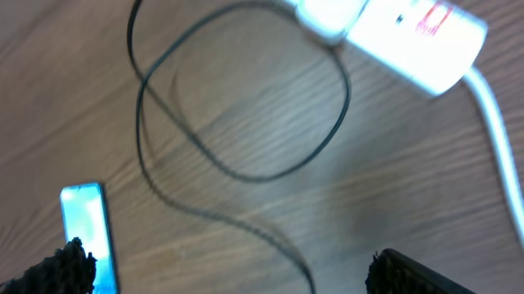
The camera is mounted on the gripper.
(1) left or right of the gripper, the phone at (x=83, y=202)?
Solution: Left
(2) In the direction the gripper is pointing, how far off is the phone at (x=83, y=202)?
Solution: 258 millimeters
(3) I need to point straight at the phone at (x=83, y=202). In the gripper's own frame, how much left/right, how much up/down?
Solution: Left: 215 millimeters, down: 148 millimeters
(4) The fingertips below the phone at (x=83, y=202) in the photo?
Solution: Yes
